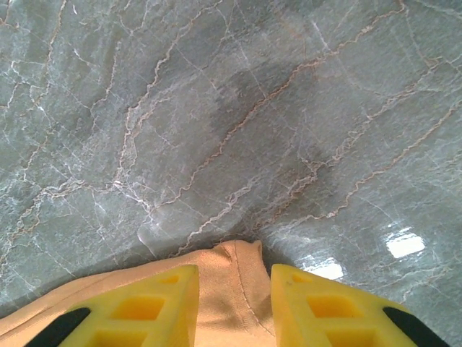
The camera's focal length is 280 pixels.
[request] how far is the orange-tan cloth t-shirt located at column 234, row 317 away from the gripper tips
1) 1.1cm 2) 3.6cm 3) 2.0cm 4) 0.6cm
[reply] 2) 3.6cm
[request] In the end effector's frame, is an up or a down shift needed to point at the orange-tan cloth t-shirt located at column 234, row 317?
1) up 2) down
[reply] 2) down
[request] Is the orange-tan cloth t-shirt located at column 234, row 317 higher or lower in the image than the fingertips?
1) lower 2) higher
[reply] 1) lower
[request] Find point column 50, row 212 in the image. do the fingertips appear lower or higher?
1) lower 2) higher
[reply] 1) lower
